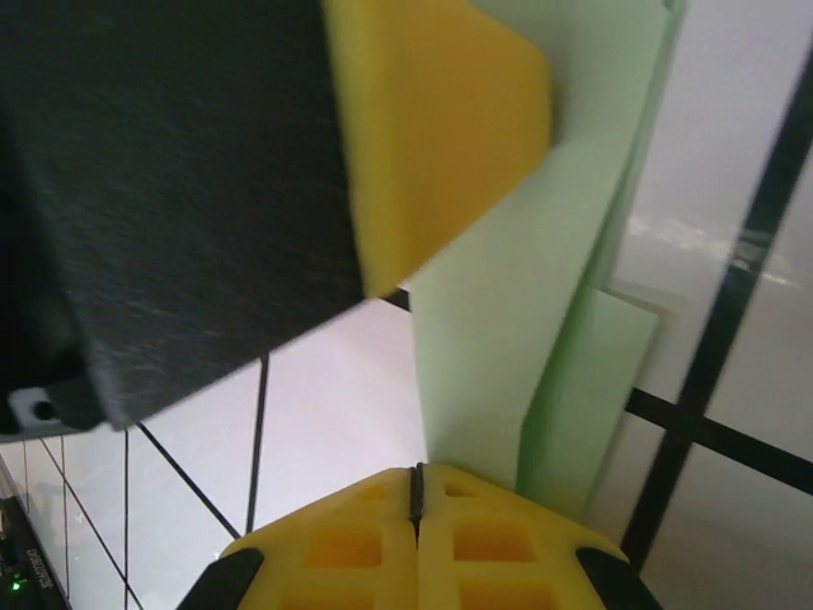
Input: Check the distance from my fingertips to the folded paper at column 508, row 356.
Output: 3.2 centimetres
